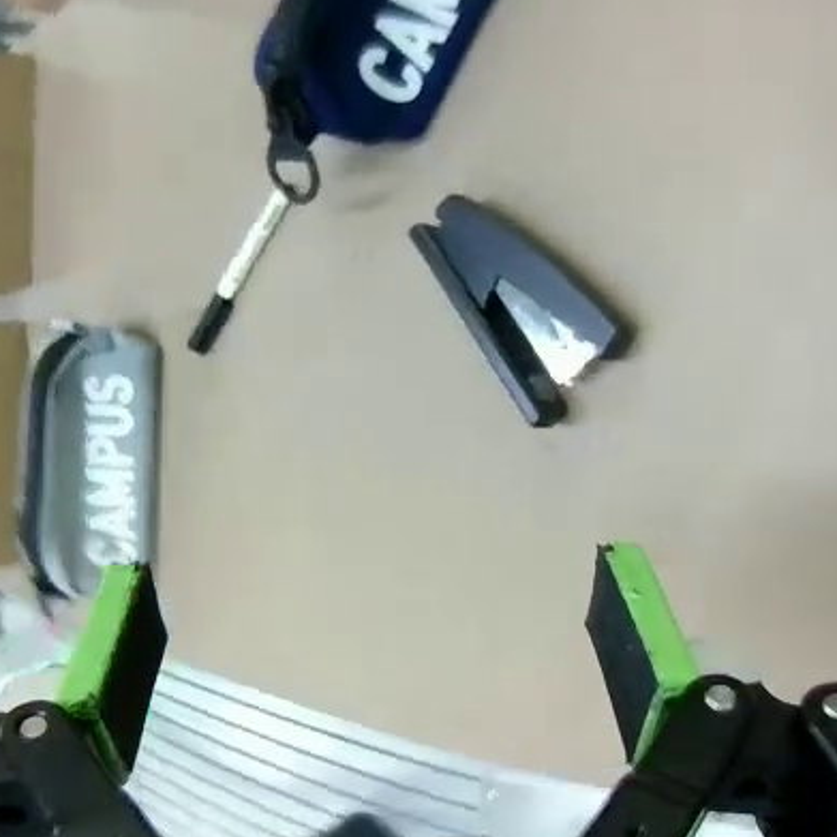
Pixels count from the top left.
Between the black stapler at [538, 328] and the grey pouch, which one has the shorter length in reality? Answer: black stapler
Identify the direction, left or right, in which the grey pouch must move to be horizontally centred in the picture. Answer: right
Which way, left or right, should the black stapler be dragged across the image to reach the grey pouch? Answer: left
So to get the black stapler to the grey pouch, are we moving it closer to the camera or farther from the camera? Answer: farther
